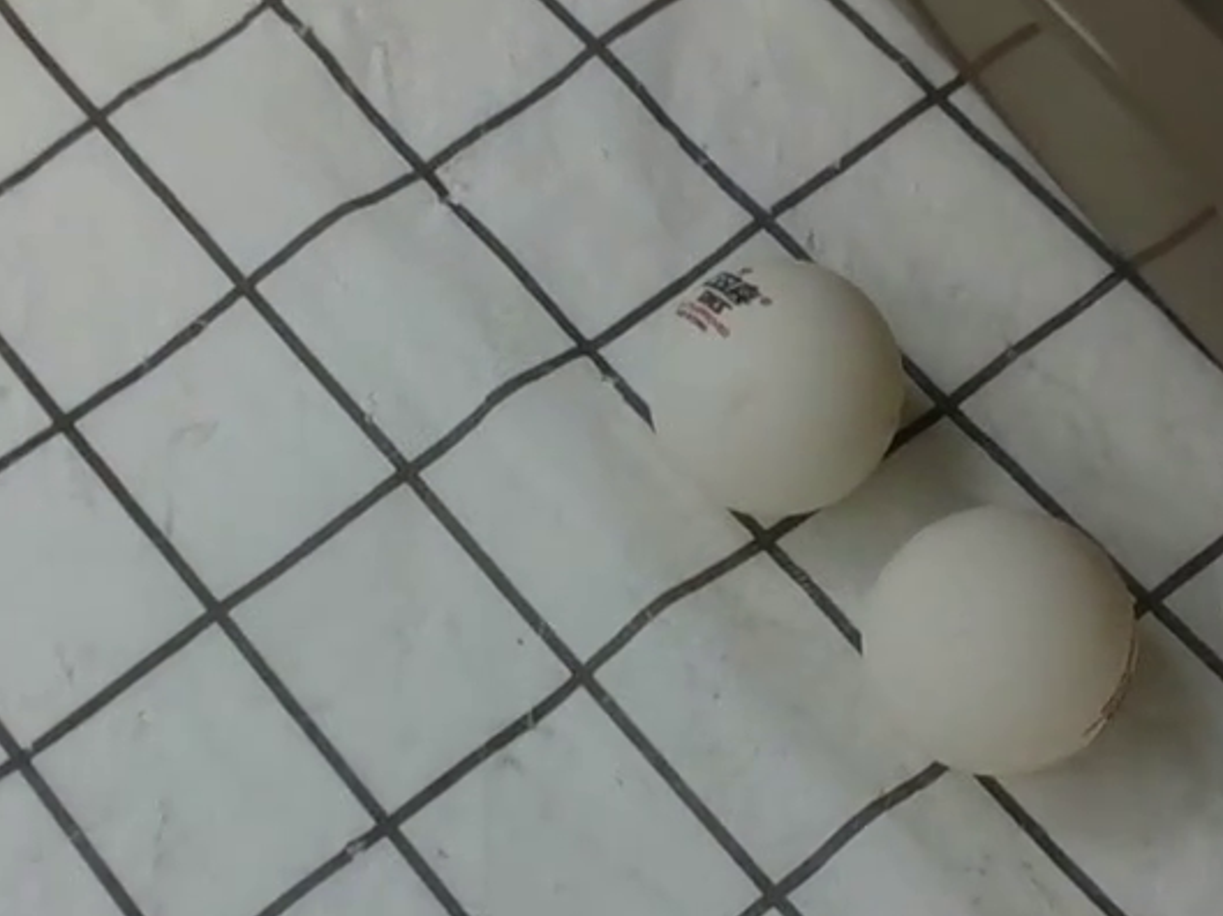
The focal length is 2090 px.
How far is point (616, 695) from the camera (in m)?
0.34
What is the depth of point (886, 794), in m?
0.33
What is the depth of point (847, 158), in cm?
37.0
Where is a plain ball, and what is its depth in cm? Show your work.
Position in the image: (999, 623)
Edges: (906, 545), (1094, 733)
Size in pixels = sqrt((1094 - 906)^2 + (733 - 545)^2) = 266 px
Physical size: about 3.9 cm
Depth = focal length * physical size / size in pixels = 2090 * 3.9 / 266 = 30.6 cm
